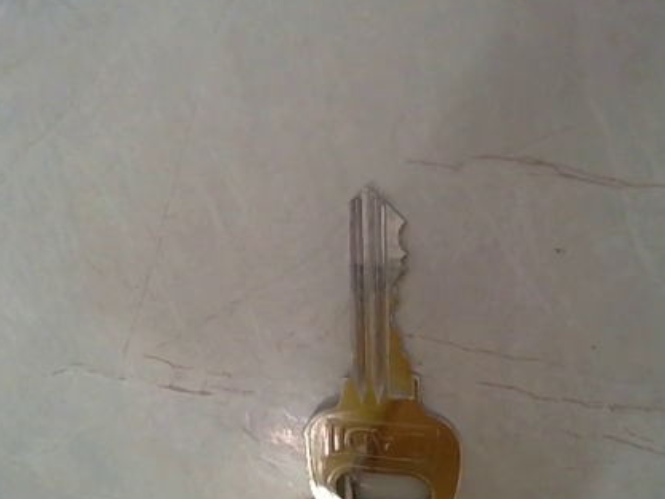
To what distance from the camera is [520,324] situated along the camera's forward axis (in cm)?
8.7

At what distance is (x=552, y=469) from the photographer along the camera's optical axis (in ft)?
0.29

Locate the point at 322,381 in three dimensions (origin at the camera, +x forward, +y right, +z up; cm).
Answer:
(9.8, -0.1, -2.1)

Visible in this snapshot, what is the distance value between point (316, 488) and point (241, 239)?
0.04 m

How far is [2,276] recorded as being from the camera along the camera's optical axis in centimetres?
11.2

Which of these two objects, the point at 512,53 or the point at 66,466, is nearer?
the point at 512,53

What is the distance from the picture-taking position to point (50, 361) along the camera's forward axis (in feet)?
0.37

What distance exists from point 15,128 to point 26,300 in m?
0.03

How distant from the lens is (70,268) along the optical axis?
0.353 ft

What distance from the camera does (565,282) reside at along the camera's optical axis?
84 millimetres

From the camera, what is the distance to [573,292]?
0.276 ft

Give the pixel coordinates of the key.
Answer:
(378,397)

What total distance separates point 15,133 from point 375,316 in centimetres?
6.6

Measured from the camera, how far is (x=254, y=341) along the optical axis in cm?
10.0

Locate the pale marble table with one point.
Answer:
(77, 158)

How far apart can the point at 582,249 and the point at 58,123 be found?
0.268 ft

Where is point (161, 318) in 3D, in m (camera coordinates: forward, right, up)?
(0.104, -0.028, -0.012)

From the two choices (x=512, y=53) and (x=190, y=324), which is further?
(x=190, y=324)
